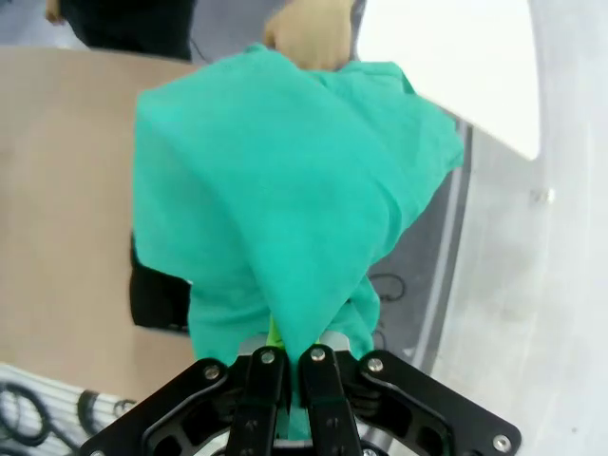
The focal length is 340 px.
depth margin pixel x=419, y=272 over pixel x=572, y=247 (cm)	67.0
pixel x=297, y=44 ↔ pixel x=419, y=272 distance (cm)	155.8
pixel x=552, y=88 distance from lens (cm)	119.4
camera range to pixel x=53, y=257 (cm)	47.0
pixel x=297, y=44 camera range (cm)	30.6
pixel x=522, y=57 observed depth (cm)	78.8
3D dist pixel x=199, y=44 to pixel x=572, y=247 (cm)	178.6
